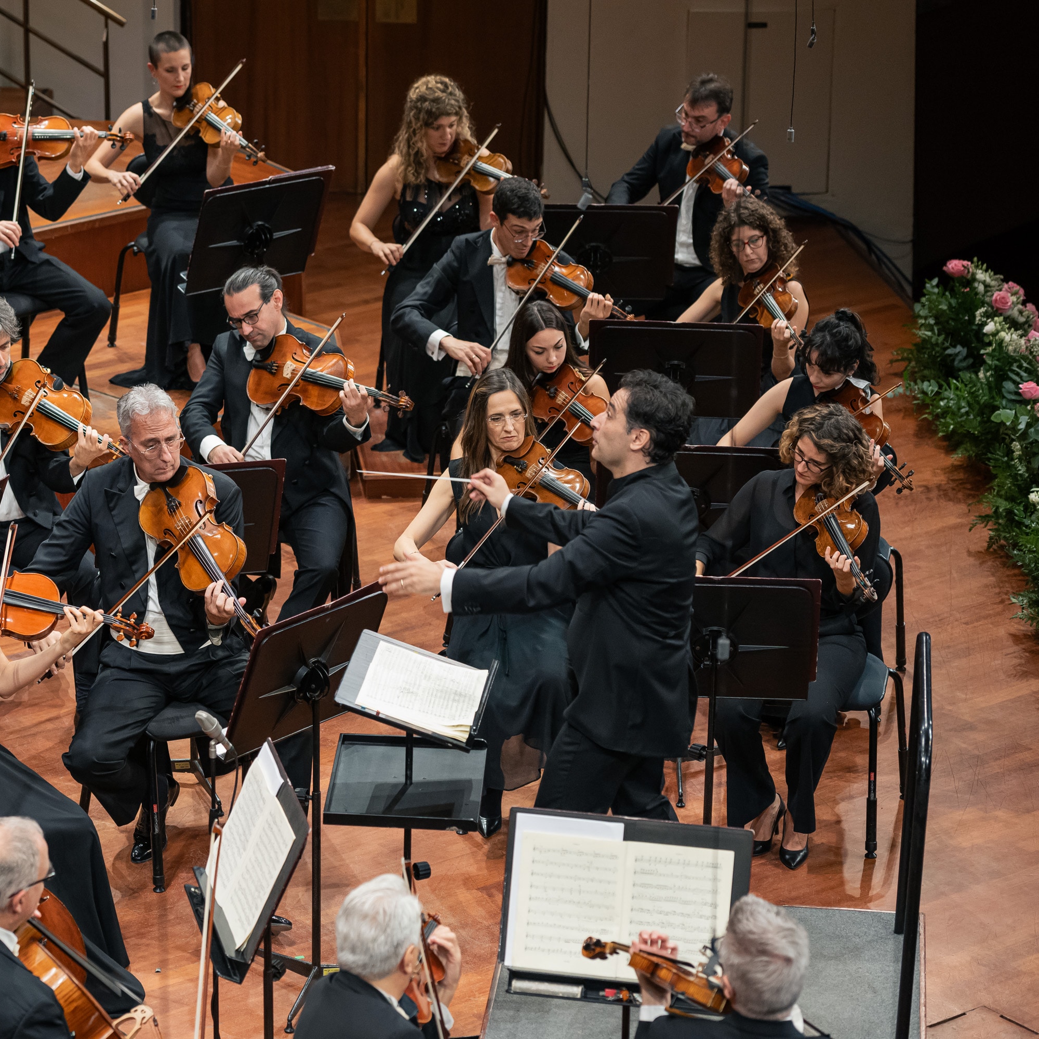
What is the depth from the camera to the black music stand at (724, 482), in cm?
960.9
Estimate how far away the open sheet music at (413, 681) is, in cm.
713.7
